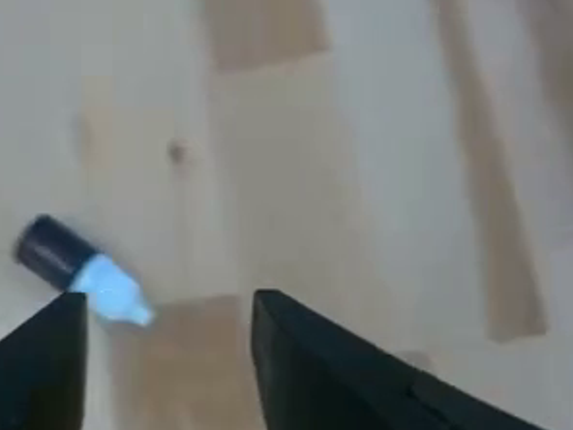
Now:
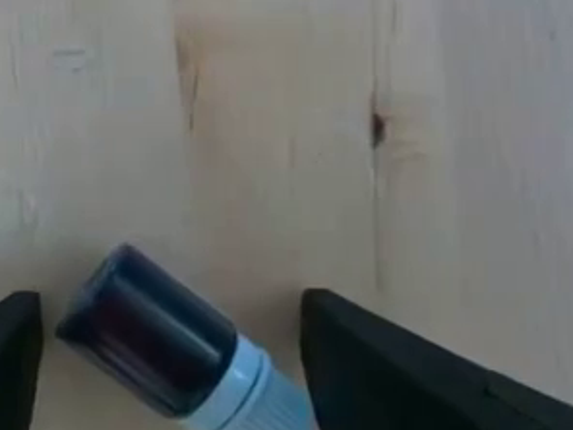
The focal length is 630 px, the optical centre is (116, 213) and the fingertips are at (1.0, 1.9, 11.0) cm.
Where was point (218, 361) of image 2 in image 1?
[75, 259]
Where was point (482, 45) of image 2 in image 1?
[227, 109]
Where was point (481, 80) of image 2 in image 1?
[227, 126]
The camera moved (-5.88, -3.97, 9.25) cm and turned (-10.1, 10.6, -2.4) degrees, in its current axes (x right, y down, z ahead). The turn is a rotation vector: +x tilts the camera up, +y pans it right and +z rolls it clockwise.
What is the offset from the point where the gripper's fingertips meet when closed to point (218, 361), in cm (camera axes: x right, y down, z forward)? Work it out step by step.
Same point in image 1: (75, 259)
Lens distortion: small
Without the rotation = (75, 259) rotated by (10.1, -10.6, 2.4) degrees = (-45, 143)
Parallax in x = -45 - 218 = -263 px
Pixels from centre = -45 - 116 = -161 px
Depth = (focal length · move right - pixels from centre · move ahead) / parallax = (630 · (-5.88) - (-161) · 9.25) / (-263) = (-3704.4 - (-1489.25)) / (-263) = -2215.15 / (-263) = 8.4 cm
Right of the camera = (x - centre x) · depth / focal length = (218 - 116) · 8.4 / 630 = 1.4 cm
Down from the camera = (y - centre y) · depth / focal length = (361 - 213) · 8.4 / 630 = 2.0 cm
Offset = (right, down, depth) - fingertips = (1.4, 2.0, 8.4) - (1.0, 1.9, 11.0) = (0.4, 0.1, -2.6) cm
Between the fingers? yes
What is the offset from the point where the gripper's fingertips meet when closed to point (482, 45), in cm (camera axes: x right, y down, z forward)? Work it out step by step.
Same point in image 1: (227, 109)
Lens distortion: small
Without the rotation = (227, 109) rotated by (10.1, -10.6, 2.4) degrees = (118, -5)
Parallax in x = 118 - 482 = -364 px
Pixels from centre = 118 - 116 = 2 px
Depth = (focal length · move right - pixels from centre · move ahead) / parallax = (630 · (-5.88) - 2 · 9.25) / (-364) = (-3704.4 - 18.5) / (-364) = -3722.9 / (-364) = 10.2 cm
Right of the camera = (x - centre x) · depth / focal length = (482 - 116) · 10.2 / 630 = 5.9 cm
Down from the camera = (y - centre y) · depth / focal length = (45 - 213) · 10.2 / 630 = -2.7 cm
Offset = (right, down, depth) - fingertips = (5.9, -2.7, 10.2) - (1.0, 1.9, 11.0) = (4.9, -4.6, -0.8) cm
Between the fingers? no
